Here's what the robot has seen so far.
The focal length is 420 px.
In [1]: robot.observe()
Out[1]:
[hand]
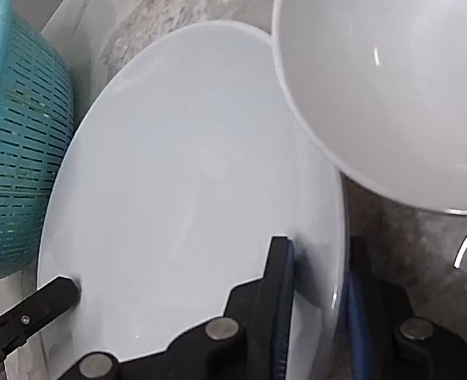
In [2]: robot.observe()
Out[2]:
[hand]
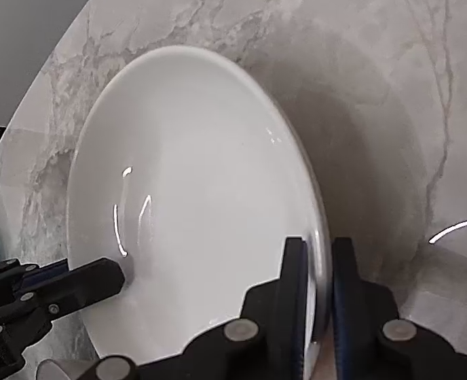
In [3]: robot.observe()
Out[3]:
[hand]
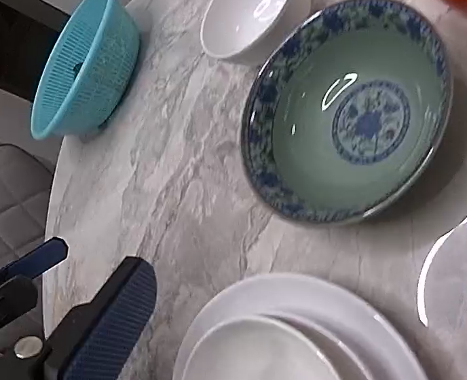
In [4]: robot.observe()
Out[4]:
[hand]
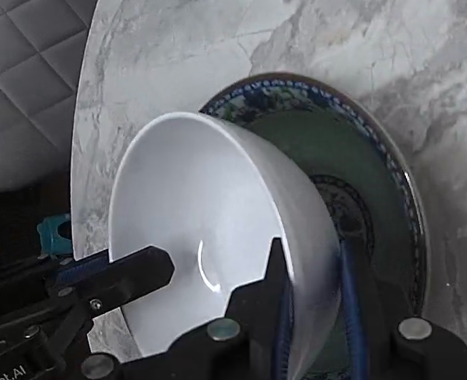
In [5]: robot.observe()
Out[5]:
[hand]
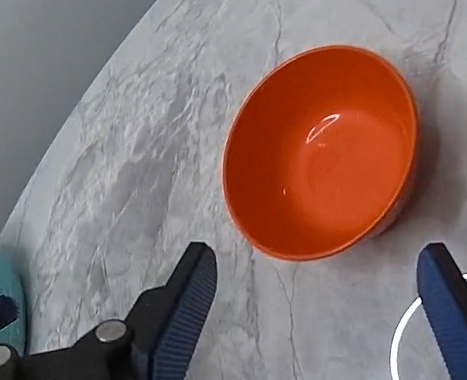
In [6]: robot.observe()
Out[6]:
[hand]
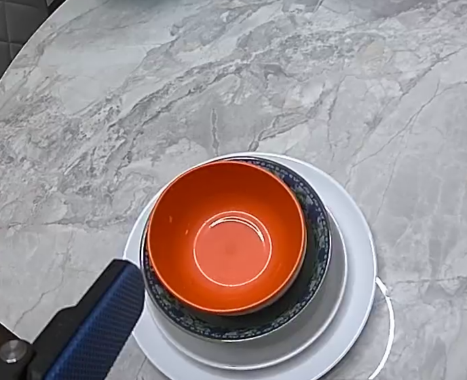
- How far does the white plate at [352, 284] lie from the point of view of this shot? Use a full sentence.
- The image puts the white plate at [352, 284] at a depth of 12.6 inches.
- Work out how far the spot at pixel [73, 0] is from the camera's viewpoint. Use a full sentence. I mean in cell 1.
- The distance from the camera to the spot at pixel [73, 0] is 16.3 inches.
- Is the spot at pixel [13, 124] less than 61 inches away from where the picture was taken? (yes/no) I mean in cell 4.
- yes
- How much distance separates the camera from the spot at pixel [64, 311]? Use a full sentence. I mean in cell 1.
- The camera's distance to the spot at pixel [64, 311] comes out to 9.4 inches.
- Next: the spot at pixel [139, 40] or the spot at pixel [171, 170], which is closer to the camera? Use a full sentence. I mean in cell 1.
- Of the spot at pixel [139, 40] and the spot at pixel [171, 170], nearest the camera position is the spot at pixel [171, 170].
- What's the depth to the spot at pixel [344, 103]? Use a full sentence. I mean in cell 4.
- The image puts the spot at pixel [344, 103] at a depth of 5.7 inches.
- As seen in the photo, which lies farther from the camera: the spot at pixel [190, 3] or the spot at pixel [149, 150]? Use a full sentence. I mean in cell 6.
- Of the spot at pixel [190, 3] and the spot at pixel [149, 150], the one with the larger depth is the spot at pixel [190, 3].
